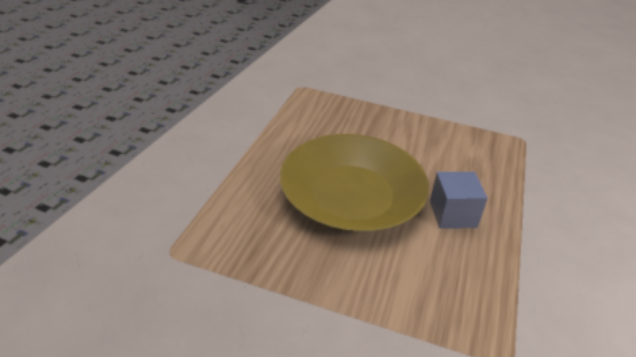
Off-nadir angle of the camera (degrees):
50
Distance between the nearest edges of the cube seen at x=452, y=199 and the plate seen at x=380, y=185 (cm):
0.5
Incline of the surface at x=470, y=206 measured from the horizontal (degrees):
90
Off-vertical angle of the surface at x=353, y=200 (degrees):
90
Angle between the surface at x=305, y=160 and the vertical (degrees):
56
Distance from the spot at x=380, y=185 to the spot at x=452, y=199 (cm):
8.4
